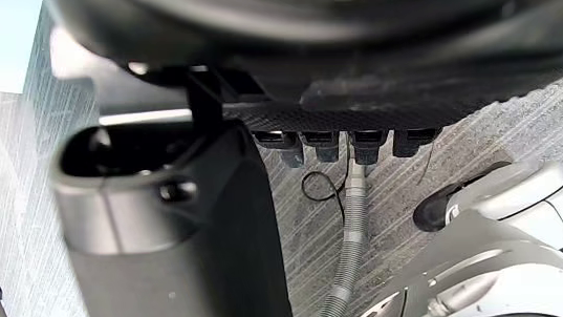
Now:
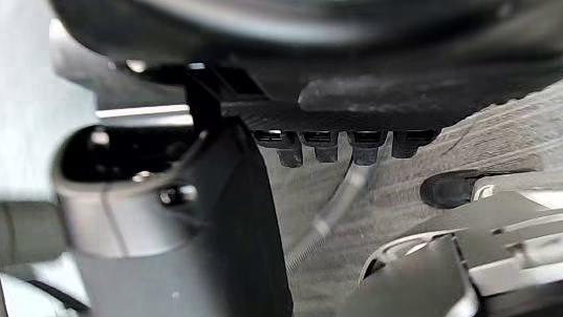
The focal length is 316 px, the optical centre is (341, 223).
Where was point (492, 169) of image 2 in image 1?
[471, 174]
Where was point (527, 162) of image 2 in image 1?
[500, 155]
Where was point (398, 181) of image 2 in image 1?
[395, 217]
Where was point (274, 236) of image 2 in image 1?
on the gripper
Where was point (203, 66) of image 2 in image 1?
on the gripper
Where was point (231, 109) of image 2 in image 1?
on the gripper
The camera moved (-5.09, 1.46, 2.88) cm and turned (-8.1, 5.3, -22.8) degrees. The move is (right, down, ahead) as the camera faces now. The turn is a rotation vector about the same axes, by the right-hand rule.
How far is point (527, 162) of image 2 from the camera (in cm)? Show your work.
Same point in image 1: (500, 155)
Lens distortion: small
With the camera's turn undone = (500, 155) rotated by (8.1, -5.3, 22.8) degrees = (491, 173)
Shift in x = 491 − 527 = -36 px
Pixels from centre = 491 − 341 = 150 px
Depth = (focal length × move right − pixels from centre × move ahead) / shift = (316 × (-5.09) − 150 × 2.88) / (-36) = (-1608.44 − 432) / (-36) = -2040.44 / (-36) = 56.7 cm
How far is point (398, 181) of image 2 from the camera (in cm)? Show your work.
Same point in image 1: (395, 217)
Lens distortion: small
With the camera's turn undone = (395, 217) rotated by (8.1, -5.3, 22.8) degrees = (373, 189)
Shift in x = 373 − 398 = -25 px
Pixels from centre = 373 − 341 = 32 px
Depth = (focal length × move right − pixels from centre × move ahead) / shift = (316 × (-5.09) − 32 × 2.88) / (-25) = (-1608.44 − 92.16) / (-25) = -1700.6 / (-25) = 68.0 cm
